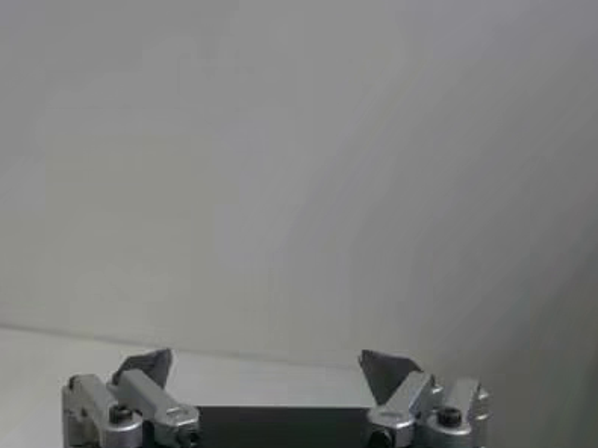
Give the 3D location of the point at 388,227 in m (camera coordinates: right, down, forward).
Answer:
(0.108, 0.005, 0.629)

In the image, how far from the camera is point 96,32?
1.921ft

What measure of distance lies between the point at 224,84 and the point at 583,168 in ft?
1.440

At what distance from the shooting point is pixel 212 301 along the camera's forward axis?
63.4cm

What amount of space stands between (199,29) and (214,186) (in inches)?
7.40

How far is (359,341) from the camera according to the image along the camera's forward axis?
64.8cm

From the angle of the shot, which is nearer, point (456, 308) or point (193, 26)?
point (193, 26)

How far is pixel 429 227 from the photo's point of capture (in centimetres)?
63.1

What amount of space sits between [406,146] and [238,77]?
0.714 ft

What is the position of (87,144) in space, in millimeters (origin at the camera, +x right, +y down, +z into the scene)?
(-268, -100, 604)

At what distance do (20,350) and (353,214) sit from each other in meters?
0.442

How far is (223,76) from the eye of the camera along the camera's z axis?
0.598 meters

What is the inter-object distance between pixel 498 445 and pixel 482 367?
4.55 inches

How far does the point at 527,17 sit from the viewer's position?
0.601 m

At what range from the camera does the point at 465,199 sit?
0.628 metres

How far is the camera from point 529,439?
2.214ft

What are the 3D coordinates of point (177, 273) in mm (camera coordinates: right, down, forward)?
(-158, 64, 628)

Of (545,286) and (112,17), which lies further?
(545,286)

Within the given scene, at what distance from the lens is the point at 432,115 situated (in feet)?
2.008

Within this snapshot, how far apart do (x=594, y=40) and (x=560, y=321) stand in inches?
13.18
